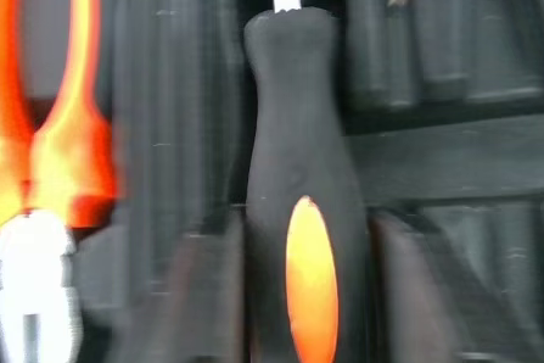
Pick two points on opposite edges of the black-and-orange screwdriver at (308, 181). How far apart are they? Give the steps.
Physical size ≈ 1.9 cm
Edges: (248, 185), (355, 179)
Size in pixels = √((355 - 248)² + (185 - 179)²) = 107 px
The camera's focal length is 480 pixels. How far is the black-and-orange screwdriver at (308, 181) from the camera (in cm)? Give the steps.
Depth = focal length × physical size / size in pixels = 480 × 1.9 / 107 = 8.5 cm
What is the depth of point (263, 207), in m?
0.083
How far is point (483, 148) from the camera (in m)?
0.099
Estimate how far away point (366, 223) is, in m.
0.086
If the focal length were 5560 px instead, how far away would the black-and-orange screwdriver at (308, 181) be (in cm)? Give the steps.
Depth = focal length × physical size / size in pixels = 5560 × 1.9 / 107 = 98.7 cm
